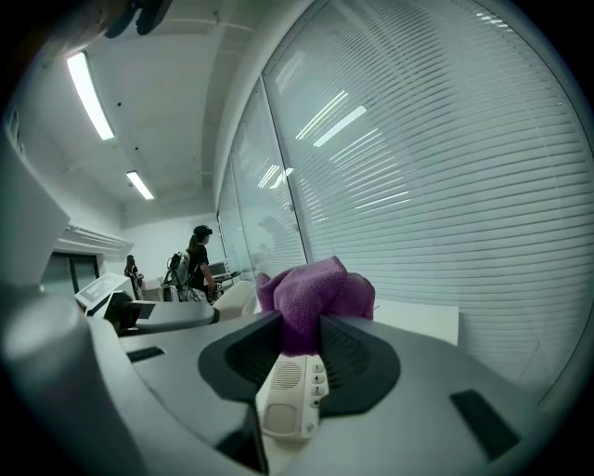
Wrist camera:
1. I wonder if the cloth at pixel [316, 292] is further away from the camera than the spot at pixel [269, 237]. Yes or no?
No.
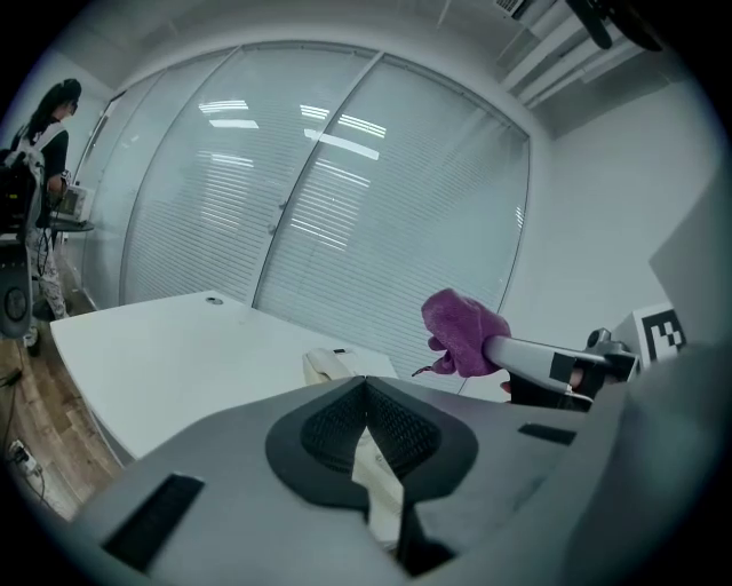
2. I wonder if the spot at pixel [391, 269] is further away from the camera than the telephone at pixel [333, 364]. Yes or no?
Yes.
